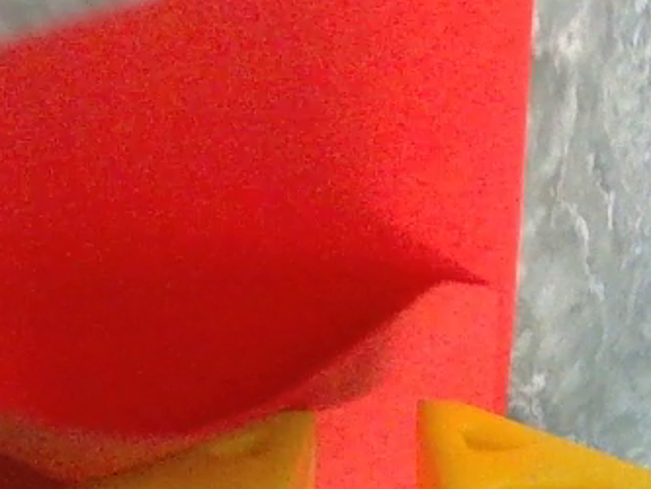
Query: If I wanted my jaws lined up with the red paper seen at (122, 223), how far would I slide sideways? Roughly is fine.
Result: 19 mm left to line up with the red paper seen at (122, 223).
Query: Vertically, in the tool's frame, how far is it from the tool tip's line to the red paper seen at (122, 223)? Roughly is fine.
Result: It's 40 mm up.
